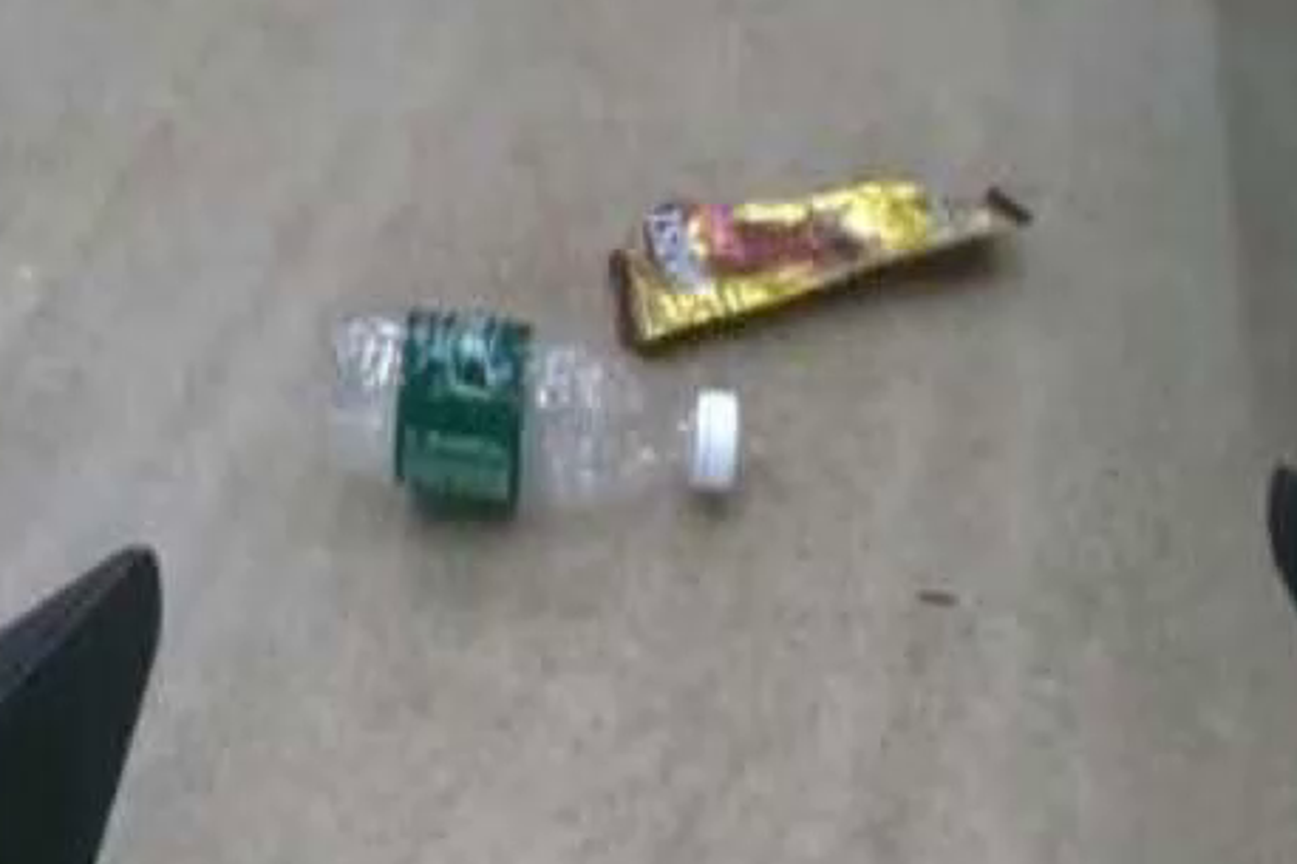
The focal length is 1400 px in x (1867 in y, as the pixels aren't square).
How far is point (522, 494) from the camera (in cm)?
60.5
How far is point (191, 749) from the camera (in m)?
0.541
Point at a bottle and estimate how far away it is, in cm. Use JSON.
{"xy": [463, 412], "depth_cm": 57.3}
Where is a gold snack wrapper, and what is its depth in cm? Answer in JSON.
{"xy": [709, 262], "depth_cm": 69.0}
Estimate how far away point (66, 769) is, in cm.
10.6
